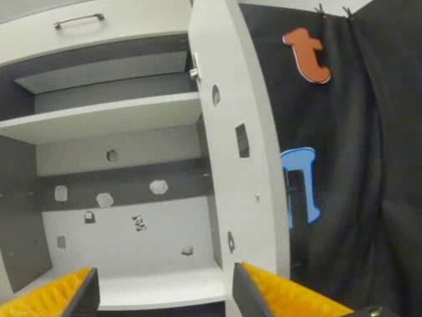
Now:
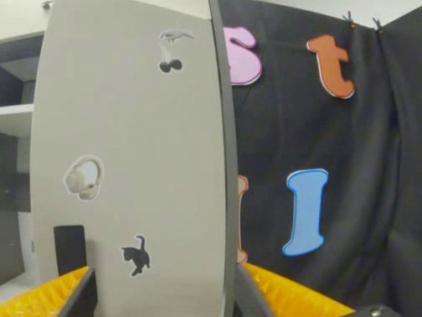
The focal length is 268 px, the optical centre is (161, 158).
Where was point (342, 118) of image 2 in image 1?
[322, 101]
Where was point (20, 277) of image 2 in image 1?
[50, 272]
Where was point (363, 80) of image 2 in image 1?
[338, 65]
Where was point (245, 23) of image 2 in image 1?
hidden
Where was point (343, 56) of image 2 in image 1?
[317, 45]
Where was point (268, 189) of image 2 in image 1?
hidden
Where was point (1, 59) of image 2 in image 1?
[17, 75]
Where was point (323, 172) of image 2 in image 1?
[310, 150]
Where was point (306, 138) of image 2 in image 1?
[291, 122]
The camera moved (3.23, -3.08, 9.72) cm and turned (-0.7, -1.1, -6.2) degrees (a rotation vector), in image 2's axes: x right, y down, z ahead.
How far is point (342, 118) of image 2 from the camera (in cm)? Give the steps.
Same point in image 1: (322, 101)
Lens distortion: too large to triangulate
Estimated depth ≈ 76.0 cm
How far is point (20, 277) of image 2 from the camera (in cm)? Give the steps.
Same point in image 1: (50, 272)
Lens distortion: too large to triangulate
Estimated depth ≈ 59.1 cm
